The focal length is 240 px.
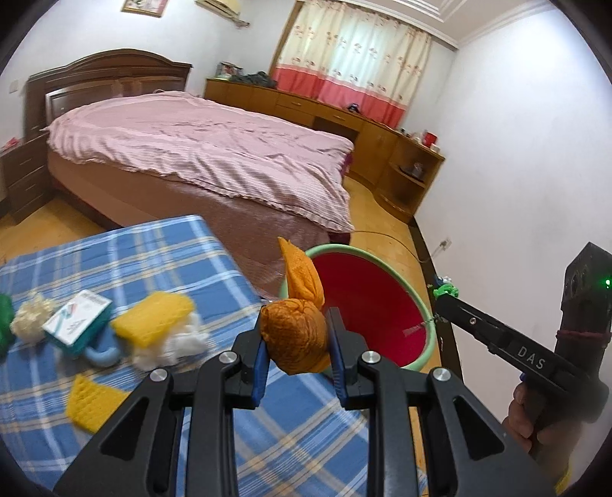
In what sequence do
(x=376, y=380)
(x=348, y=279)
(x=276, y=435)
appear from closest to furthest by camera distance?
(x=376, y=380) → (x=276, y=435) → (x=348, y=279)

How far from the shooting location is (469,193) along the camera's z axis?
1.289 m

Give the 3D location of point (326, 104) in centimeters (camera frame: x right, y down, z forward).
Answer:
(28.7, -183.5, 248.8)

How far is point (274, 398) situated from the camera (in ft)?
0.675

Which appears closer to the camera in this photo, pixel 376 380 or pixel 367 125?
pixel 376 380

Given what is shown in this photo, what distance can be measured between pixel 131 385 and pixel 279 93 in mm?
3198

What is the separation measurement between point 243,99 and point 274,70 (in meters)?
0.636

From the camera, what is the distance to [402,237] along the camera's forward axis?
1.995 m

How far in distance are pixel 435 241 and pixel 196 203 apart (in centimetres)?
164.7

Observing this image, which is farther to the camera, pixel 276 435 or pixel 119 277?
pixel 119 277

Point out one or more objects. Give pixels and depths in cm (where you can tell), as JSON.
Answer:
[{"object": "yellow sponge", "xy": [153, 317], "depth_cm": 18.0}, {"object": "pink-covered bed", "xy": [199, 149], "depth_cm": 78.0}, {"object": "blue ring", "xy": [103, 354]}, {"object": "blue checked tablecloth", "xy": [115, 268], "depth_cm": 25.3}]

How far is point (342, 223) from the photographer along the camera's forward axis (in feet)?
2.373

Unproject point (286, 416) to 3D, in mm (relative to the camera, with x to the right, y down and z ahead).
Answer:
(-17, 163, 193)

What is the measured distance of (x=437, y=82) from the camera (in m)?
2.121

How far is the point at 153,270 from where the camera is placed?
0.278m

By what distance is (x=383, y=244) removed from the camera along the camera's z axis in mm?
1754

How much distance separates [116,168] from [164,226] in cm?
69.7

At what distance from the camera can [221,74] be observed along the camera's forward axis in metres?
2.564
